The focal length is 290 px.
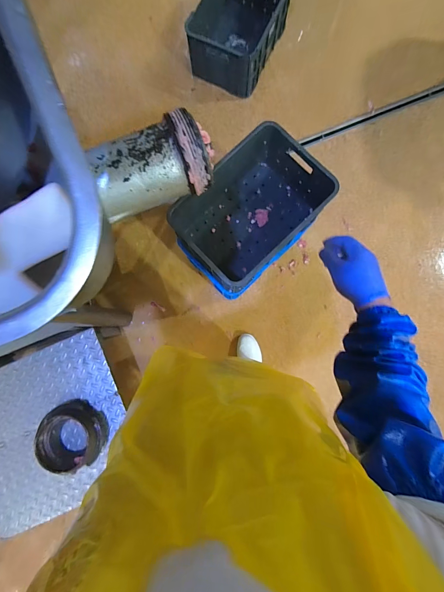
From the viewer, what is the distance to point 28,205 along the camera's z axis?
0.26 metres

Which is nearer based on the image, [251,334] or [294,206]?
[294,206]

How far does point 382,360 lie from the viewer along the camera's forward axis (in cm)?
39.2

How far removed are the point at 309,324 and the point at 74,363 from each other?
1038 millimetres

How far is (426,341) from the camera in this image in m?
1.41

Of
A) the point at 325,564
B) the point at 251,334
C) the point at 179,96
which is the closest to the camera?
the point at 325,564

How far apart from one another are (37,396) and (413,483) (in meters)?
1.27

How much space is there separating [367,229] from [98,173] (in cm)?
128.3

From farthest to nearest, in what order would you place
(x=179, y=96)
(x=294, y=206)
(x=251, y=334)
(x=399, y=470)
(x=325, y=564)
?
(x=179, y=96), (x=251, y=334), (x=294, y=206), (x=399, y=470), (x=325, y=564)

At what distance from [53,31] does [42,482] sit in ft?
7.12

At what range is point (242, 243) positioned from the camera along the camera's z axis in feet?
3.92

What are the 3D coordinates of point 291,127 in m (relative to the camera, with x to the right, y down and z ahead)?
(0.354, -0.859, 1.491)

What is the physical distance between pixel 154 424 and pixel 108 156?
1.694 feet

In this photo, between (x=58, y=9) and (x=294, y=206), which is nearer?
(x=294, y=206)

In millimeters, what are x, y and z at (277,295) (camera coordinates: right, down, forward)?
(264, -4, 1413)

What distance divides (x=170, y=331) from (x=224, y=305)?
0.29 meters

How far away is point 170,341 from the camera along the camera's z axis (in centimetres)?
143.7

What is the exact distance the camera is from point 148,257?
1461 mm

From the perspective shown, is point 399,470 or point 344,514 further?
point 399,470

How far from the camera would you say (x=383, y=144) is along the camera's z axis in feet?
4.81

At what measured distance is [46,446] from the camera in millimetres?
1064

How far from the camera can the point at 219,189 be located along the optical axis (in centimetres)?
119.6

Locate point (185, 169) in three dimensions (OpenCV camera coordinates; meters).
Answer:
(-0.075, -0.264, 0.609)
